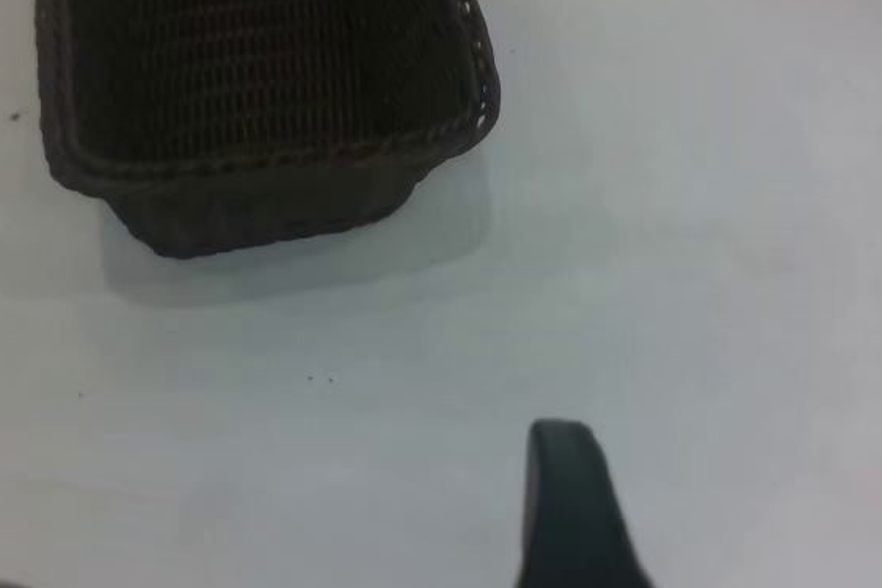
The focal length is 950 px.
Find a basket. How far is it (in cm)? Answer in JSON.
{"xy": [266, 58], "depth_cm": 53.5}
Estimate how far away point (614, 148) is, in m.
0.519
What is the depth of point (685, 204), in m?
0.502
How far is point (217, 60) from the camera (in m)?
0.533
